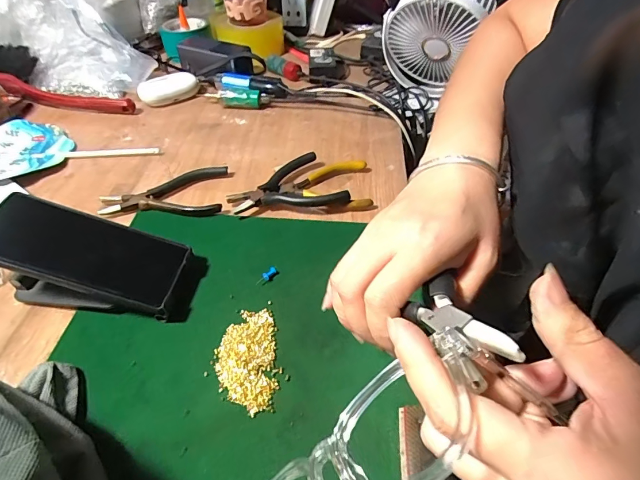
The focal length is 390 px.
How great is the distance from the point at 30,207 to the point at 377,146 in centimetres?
39.8

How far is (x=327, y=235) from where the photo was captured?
1.332 feet

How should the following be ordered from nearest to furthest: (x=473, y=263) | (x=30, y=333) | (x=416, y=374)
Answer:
(x=416, y=374) < (x=473, y=263) < (x=30, y=333)

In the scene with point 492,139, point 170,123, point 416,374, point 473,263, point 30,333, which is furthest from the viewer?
point 170,123

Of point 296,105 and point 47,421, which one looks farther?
point 296,105

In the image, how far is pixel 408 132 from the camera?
22.81 inches

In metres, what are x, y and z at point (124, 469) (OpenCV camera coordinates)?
(-0.131, 0.154, 0.248)

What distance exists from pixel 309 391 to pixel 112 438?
14.4cm

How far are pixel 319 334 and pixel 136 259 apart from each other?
0.585 ft

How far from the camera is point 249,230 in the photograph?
412mm

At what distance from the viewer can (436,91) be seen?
60.5 cm

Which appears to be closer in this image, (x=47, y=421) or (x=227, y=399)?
(x=47, y=421)

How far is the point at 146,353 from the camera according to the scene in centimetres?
31.2

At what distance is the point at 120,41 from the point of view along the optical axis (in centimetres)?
58.1

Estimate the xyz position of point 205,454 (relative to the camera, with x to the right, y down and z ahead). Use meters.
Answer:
(-0.079, 0.148, 0.257)

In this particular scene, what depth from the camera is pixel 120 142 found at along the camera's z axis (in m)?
0.531

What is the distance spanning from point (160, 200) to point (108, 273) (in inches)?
5.48

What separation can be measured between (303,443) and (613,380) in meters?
0.191

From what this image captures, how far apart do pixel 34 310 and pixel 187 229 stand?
0.158 metres

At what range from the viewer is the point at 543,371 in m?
0.160

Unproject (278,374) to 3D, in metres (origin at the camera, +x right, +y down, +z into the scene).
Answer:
(-0.033, 0.106, 0.299)

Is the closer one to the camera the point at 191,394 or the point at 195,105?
the point at 191,394

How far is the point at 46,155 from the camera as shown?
50.2cm
